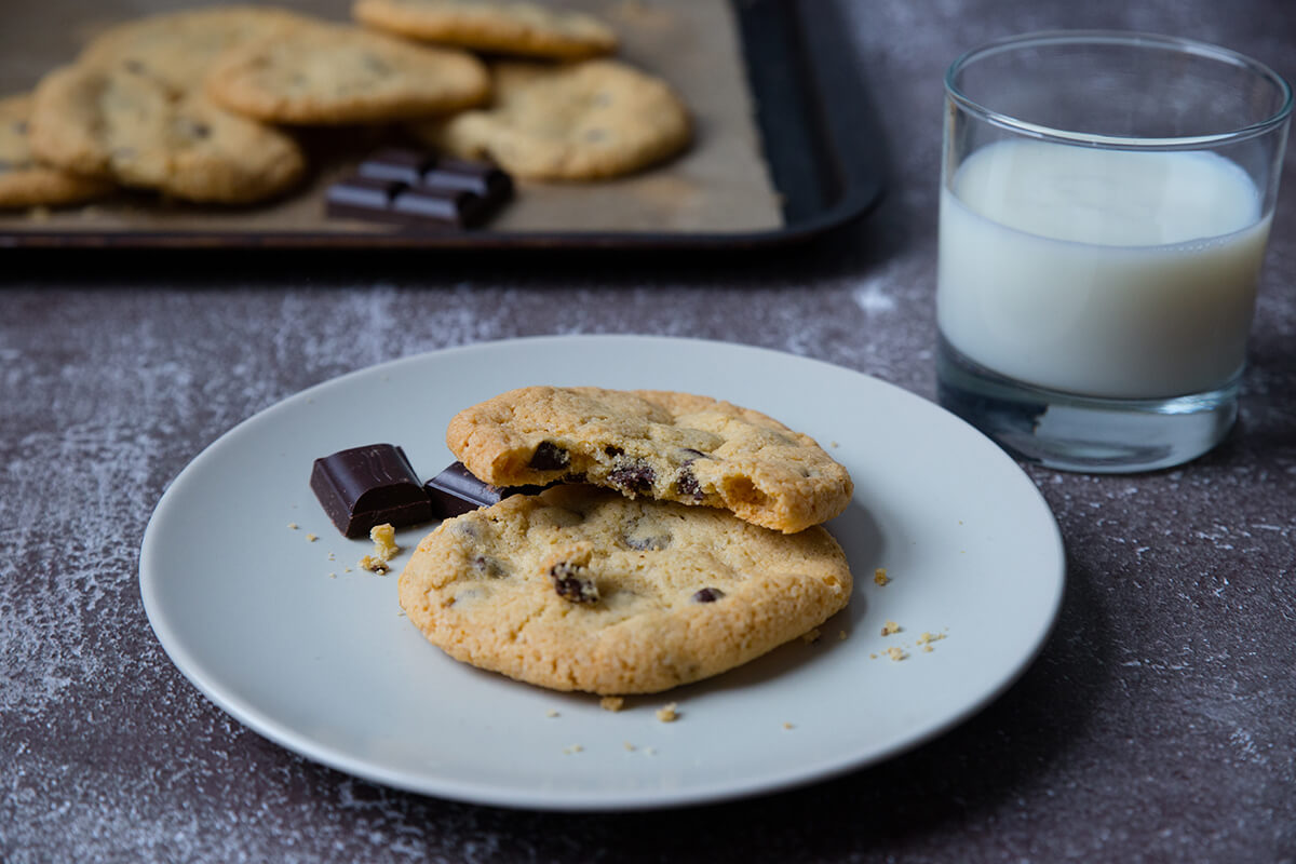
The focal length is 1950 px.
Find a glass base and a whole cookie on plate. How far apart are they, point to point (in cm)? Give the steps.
Glass base: at (1083, 421), depth ≈ 49.5 cm
Whole cookie on plate: at (617, 591), depth ≈ 41.3 cm
Difference across the image ≈ 12.2 cm
Depth difference = 49.5 − 41.3 = 8.2 cm
Straight-line distance = √(difference across the image² + depth difference²) = √(12.2² + 8.2²) = 14.7 cm
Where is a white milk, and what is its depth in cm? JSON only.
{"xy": [1101, 268], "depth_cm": 47.2}
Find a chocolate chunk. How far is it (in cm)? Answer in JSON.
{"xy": [420, 190], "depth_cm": 64.0}
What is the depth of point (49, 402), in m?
0.545
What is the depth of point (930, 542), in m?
0.443
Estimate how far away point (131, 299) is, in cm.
60.4
